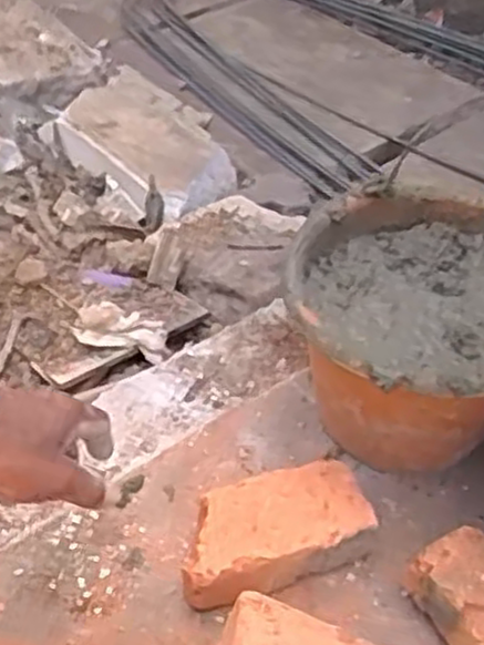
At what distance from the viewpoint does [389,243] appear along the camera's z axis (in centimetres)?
74.9

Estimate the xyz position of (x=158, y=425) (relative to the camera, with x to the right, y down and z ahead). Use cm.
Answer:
(-7.9, 9.8, 78.6)

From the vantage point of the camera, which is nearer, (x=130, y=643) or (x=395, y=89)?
(x=130, y=643)

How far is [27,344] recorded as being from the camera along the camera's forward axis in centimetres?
89.8

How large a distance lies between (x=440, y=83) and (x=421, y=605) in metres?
1.293

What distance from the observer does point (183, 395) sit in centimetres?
81.9

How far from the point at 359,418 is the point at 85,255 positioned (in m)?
0.464

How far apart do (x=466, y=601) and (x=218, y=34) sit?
4.888 ft

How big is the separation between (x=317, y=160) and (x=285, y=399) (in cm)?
72.8

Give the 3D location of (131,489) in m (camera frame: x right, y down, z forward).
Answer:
(-0.097, 0.146, 0.717)

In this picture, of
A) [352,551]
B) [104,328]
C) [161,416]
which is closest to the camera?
[352,551]

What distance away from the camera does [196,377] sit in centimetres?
84.0

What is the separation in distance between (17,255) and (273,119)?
0.691 meters

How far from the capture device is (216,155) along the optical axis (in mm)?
1293

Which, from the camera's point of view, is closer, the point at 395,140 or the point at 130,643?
the point at 130,643

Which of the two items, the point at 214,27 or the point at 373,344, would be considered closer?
the point at 373,344

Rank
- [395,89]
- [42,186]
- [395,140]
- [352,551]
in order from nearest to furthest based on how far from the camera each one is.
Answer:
[352,551]
[42,186]
[395,140]
[395,89]

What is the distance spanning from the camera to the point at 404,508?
0.721 metres

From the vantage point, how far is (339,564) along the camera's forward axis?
26.39 inches

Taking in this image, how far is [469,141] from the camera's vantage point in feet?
4.906

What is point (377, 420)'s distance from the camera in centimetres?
68.5

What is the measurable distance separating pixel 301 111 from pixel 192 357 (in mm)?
864

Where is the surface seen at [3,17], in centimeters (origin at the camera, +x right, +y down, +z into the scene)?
(-43.0, -54.9, 153.9)
